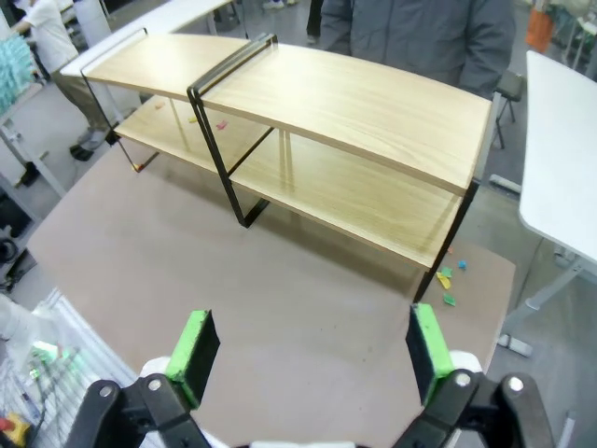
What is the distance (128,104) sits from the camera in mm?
2253

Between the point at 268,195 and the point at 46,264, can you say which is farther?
the point at 46,264

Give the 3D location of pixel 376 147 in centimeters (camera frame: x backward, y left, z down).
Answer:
(-37.7, -9.0, -9.6)

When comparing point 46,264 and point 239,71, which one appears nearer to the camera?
point 239,71

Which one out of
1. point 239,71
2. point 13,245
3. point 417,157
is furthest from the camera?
point 13,245

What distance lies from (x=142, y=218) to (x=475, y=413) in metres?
0.849

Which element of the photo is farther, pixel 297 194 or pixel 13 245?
pixel 13 245

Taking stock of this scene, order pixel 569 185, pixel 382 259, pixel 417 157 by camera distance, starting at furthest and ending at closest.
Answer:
1. pixel 569 185
2. pixel 382 259
3. pixel 417 157

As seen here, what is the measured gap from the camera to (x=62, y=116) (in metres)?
2.909

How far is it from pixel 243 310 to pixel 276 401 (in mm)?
190

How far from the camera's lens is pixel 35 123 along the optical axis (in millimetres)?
2925

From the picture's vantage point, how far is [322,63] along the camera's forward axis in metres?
0.496

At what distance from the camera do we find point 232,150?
660mm

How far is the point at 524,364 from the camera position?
3.773 feet

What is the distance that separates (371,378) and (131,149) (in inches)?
36.60

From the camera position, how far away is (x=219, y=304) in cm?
65.1

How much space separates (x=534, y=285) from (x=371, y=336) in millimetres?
1274

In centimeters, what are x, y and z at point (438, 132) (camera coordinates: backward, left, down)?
(-38.9, -17.7, -12.4)

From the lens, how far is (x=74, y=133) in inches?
104.58

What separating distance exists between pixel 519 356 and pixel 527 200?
34.20 inches

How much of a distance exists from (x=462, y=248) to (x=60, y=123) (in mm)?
3796

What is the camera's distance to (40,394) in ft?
2.144

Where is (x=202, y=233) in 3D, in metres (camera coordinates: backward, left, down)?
(-0.750, 0.220, 0.008)
